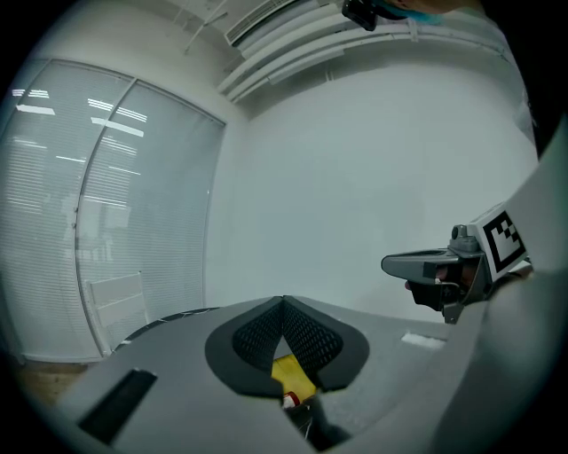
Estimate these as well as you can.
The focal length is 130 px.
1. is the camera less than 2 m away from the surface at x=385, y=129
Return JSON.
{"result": true}
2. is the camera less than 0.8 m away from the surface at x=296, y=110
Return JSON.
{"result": false}
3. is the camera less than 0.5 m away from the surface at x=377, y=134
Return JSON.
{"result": false}
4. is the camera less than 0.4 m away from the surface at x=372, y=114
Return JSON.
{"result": false}
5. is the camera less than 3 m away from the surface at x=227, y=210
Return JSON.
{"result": true}
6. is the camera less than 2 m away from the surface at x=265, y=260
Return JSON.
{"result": true}
